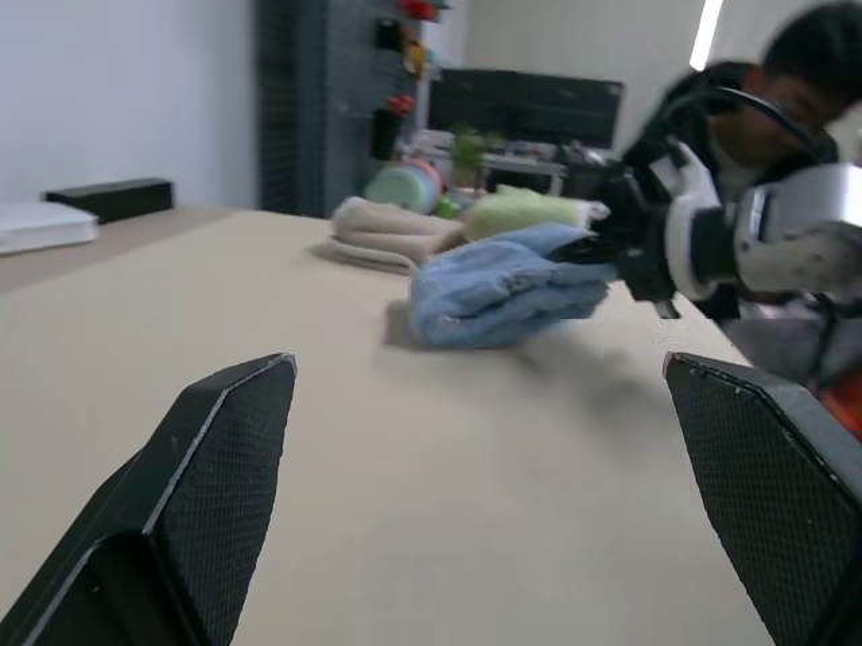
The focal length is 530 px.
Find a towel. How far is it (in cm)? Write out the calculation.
Pixel: (492, 292)
Edge pixels: (409, 319), (582, 265)
Apparent size = √((582 - 409)² + (319 - 265)²) = 181 px
Physical size ≈ 12.6 cm
Depth = focal length · physical size / apparent size = 530 · 12.6 / 181 = 36.9 cm
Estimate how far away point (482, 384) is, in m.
0.335
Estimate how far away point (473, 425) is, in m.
0.287
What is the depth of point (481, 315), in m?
0.374
